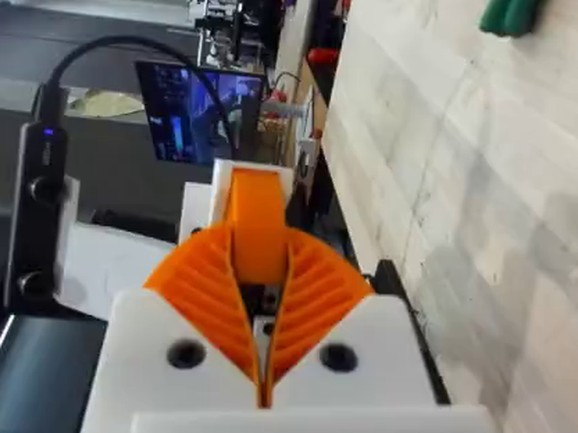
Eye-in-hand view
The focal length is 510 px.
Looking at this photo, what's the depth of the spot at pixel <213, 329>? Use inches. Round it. 5
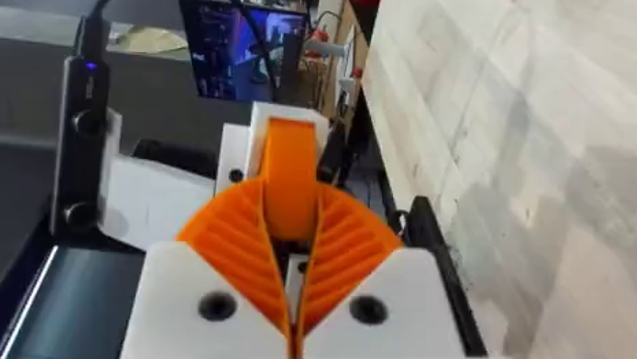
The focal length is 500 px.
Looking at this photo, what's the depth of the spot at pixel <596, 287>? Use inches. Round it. 10
